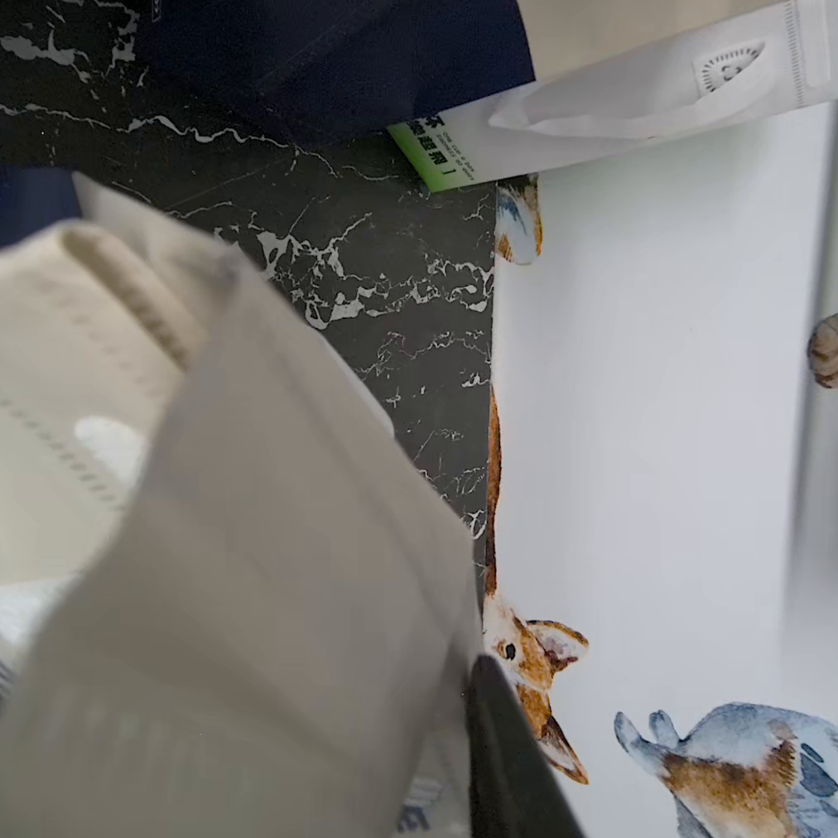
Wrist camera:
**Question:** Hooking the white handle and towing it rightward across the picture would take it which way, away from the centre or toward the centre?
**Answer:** Away from the centre.

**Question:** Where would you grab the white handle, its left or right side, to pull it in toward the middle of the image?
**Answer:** Left.

